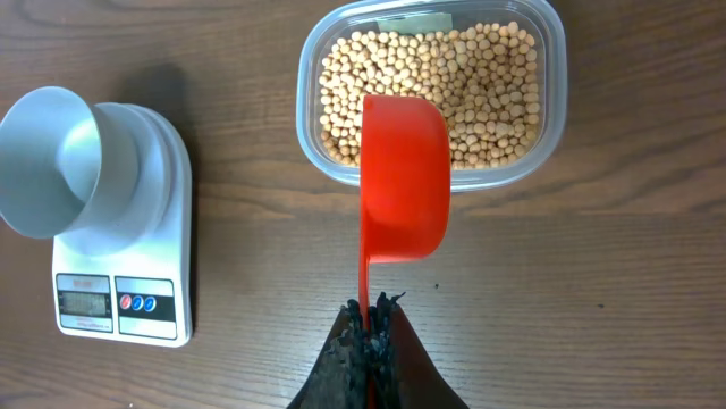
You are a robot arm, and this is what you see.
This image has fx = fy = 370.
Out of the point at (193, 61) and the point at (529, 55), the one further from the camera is the point at (193, 61).
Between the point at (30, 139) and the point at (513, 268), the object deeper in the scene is the point at (30, 139).
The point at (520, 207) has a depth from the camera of 26.7 cm.
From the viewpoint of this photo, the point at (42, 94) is 29.1 cm away.
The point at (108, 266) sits 34.0 cm from the camera.
